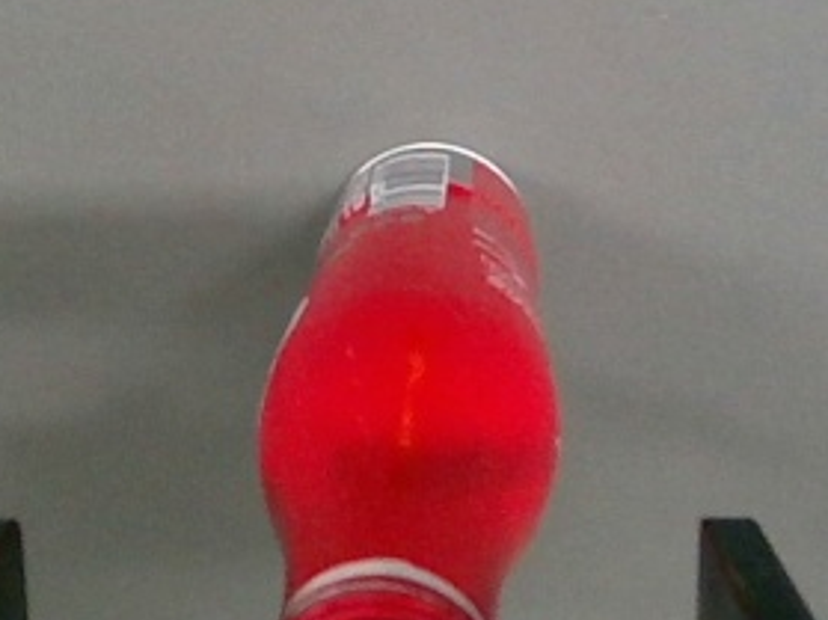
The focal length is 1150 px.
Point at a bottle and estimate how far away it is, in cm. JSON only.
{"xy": [411, 407], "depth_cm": 16.0}
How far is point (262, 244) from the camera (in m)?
0.303
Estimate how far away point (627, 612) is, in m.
0.327
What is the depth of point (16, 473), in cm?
32.0
